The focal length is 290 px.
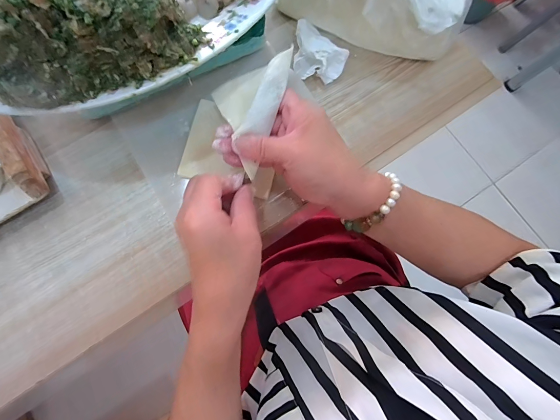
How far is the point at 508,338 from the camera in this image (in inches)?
8.62

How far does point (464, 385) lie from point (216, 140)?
0.254 m

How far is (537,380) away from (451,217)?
0.446 ft

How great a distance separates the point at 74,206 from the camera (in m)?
0.287

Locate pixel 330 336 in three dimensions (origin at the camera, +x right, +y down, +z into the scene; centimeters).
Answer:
(4.7, 12.1, 28.8)

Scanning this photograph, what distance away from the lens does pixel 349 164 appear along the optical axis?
9.43 inches

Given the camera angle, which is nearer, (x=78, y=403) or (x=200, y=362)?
(x=200, y=362)

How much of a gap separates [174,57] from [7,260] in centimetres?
26.2

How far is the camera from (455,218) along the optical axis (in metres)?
0.291

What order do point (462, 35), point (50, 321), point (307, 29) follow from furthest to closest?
point (462, 35) > point (307, 29) > point (50, 321)

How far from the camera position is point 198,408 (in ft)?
0.769

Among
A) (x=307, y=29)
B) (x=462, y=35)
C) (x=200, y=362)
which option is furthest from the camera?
(x=462, y=35)

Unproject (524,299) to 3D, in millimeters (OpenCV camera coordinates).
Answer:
(199, 72, 254)

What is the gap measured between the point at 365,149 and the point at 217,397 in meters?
0.278

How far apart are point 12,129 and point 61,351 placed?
22.2cm

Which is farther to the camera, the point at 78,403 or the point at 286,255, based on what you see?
the point at 78,403

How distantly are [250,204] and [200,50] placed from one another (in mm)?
130

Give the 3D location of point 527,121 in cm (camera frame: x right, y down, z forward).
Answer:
(105.5, -38.6, 128.9)

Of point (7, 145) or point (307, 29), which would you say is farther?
point (307, 29)

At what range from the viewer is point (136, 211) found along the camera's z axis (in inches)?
11.50

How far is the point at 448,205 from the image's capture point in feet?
0.955

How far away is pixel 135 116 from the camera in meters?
0.306

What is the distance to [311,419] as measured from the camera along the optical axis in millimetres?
233
